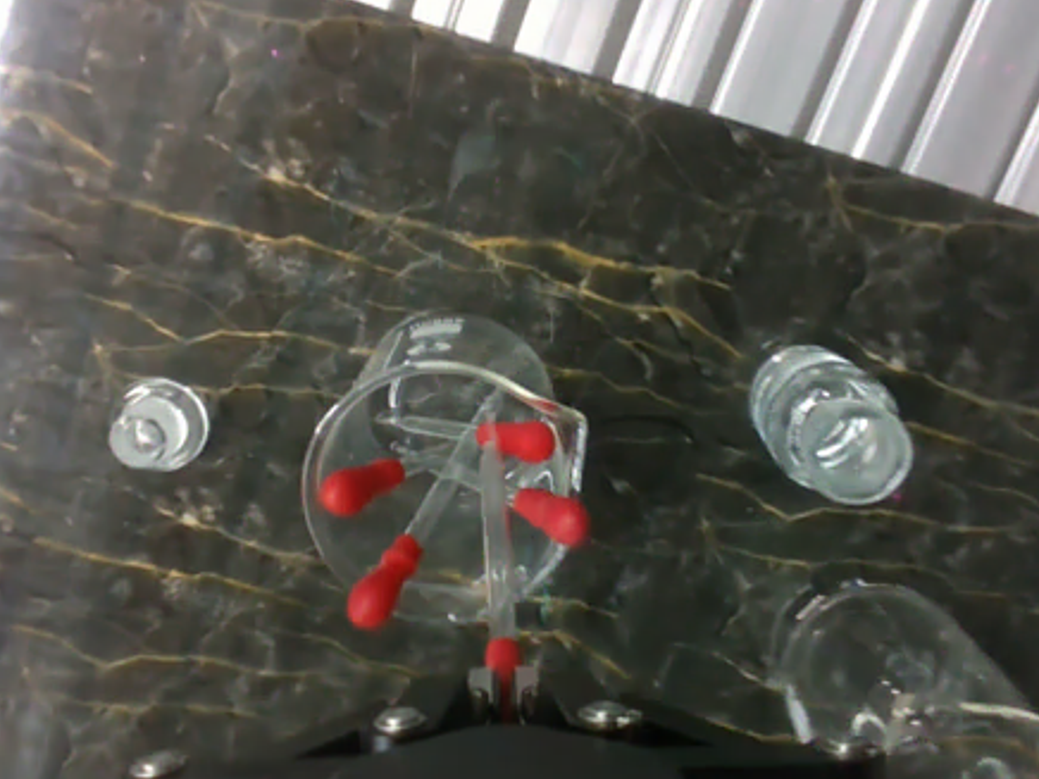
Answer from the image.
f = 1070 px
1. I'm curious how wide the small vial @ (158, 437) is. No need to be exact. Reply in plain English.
roughly 3 cm
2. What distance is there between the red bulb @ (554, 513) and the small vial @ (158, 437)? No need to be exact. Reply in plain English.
About 19 cm, straight-line.
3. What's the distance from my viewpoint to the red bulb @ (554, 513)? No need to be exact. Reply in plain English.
About 32 cm.
